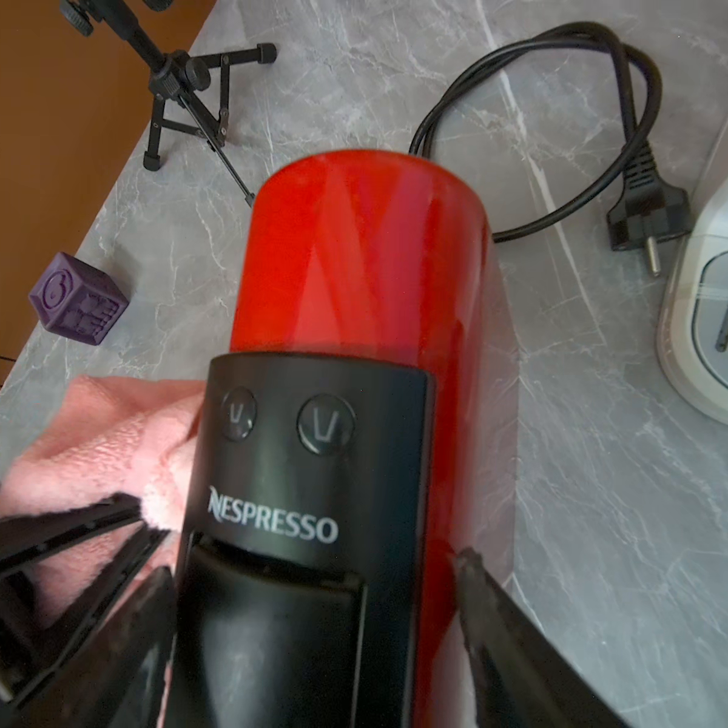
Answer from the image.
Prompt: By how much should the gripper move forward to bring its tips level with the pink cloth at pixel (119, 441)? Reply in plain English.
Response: In the pointing direction, the distance still to close between the jaws and the pink cloth at pixel (119, 441) is 49 mm.

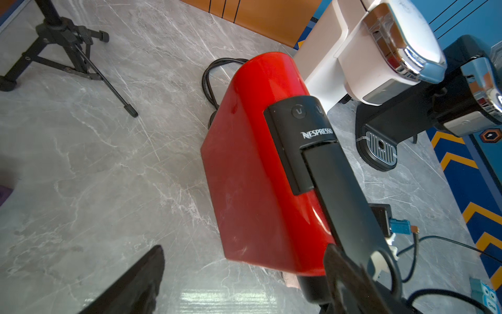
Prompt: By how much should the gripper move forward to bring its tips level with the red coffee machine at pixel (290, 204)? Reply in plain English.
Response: In the pointing direction, the distance still to close between the jaws and the red coffee machine at pixel (290, 204) is 38 mm.

